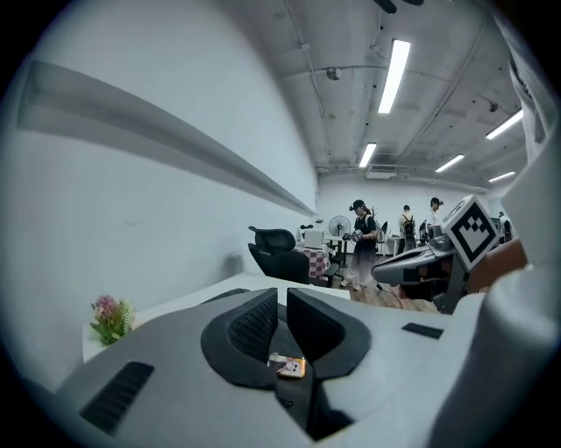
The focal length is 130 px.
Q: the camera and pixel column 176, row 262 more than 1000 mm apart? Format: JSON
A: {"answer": false}
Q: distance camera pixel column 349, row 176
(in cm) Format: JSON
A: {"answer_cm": 438.6}
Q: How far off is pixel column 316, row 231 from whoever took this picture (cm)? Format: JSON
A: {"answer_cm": 182.4}
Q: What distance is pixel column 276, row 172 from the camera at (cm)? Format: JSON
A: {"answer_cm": 128.9}
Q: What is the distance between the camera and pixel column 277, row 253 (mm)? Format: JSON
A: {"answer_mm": 790}
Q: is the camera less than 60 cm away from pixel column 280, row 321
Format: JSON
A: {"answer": true}
